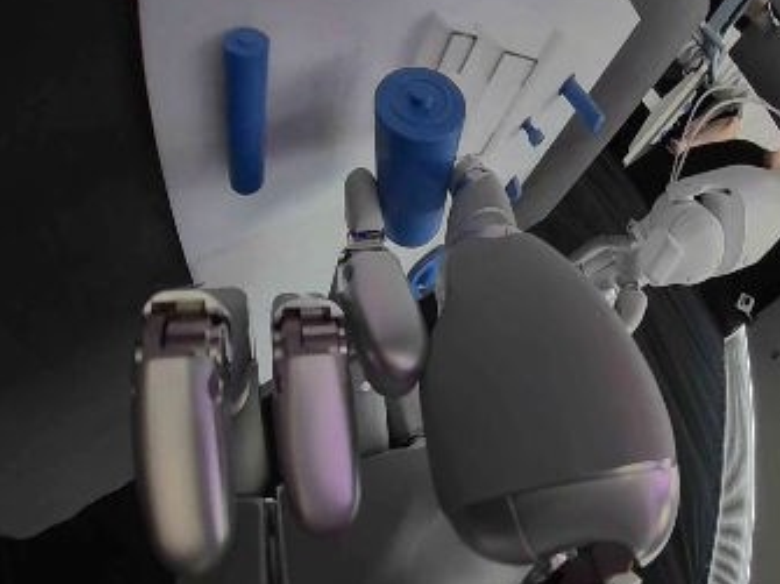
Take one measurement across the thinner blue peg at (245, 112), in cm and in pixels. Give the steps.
Real span ≈ 5.0 cm
Endpoints: (245, 29), (245, 194)
Apparent span = 194 − 29 = 165 px
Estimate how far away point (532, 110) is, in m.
0.248
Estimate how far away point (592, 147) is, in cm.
56.2
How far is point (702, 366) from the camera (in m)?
1.583
